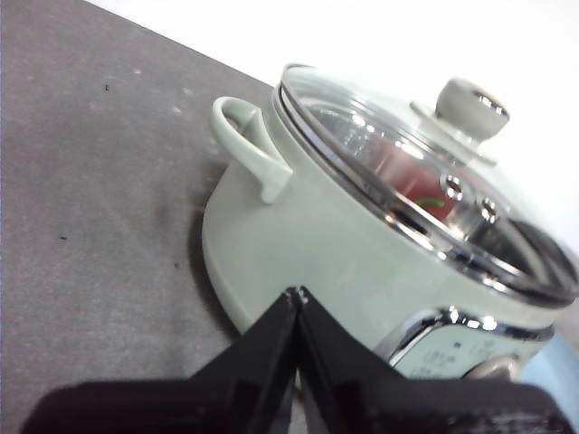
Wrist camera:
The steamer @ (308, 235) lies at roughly 8 inches from the camera.
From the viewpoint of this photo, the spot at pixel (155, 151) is 15 inches away.
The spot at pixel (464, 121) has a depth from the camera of 10 inches.
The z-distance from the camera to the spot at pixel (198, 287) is 11 inches.
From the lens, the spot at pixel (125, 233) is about 11 inches away.
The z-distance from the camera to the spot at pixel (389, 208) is 8 inches.
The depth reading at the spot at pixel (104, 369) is 8 inches.
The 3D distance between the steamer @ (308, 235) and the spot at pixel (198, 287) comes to 4 inches.
